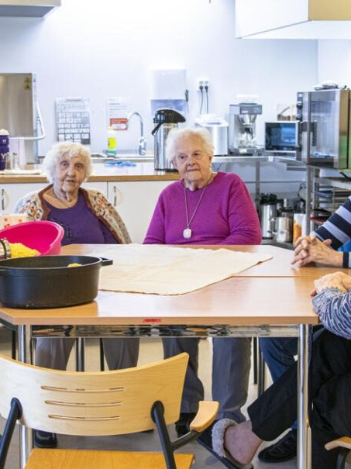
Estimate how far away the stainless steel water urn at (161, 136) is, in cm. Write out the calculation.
Endpoints: (172, 108), (157, 170)
Real size ≈ 38.3 cm
Apparent size = √((172 - 157)² + (170 - 108)²) = 64 px
Focal length ≈ 820 px
Depth = focal length · real size / apparent size = 820 · 38.3 / 64 = 490.7 cm
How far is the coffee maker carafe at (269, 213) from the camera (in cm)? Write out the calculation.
Endpoints: (268, 194), (267, 239)
Real size ≈ 38.7 cm
Apparent size = √((268 - 267)² + (239 - 194)²) = 45 px
Depth = focal length · real size / apparent size = 820 · 38.7 / 45 = 705.2 cm
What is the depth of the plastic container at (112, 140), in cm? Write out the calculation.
Endpoints: (111, 127), (110, 155)
Real size ≈ 25.1 cm
Apparent size = √((111 - 110)² + (155 - 127)²) = 28 px
Depth = focal length · real size / apparent size = 820 · 25.1 / 28 = 735.1 cm
